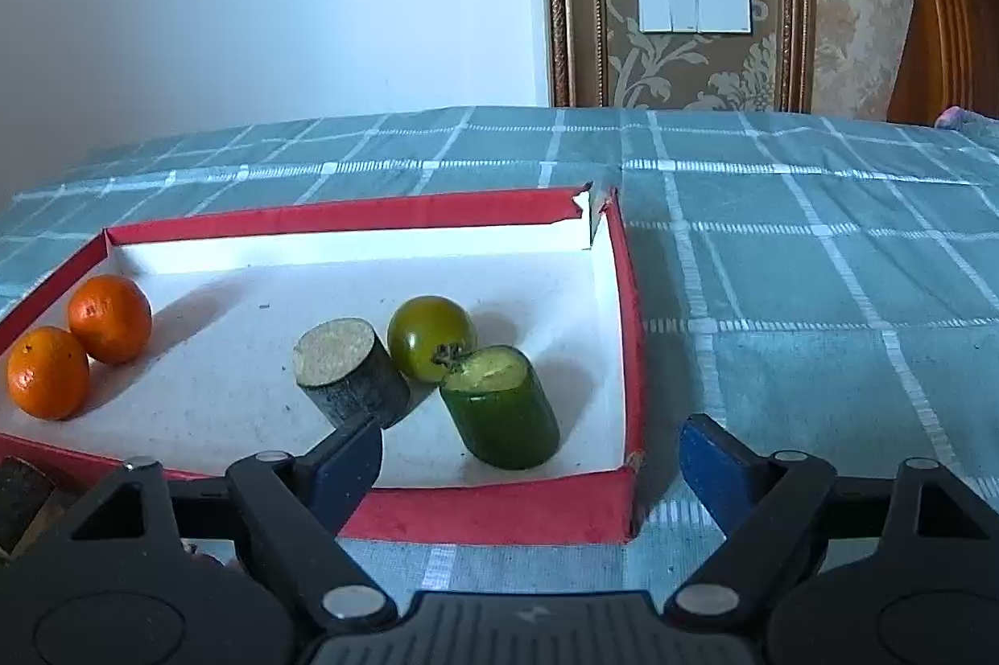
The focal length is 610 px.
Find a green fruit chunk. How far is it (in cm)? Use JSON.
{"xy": [495, 396], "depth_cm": 18.1}
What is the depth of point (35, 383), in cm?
19.0
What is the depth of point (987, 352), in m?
0.224
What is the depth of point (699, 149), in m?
0.462
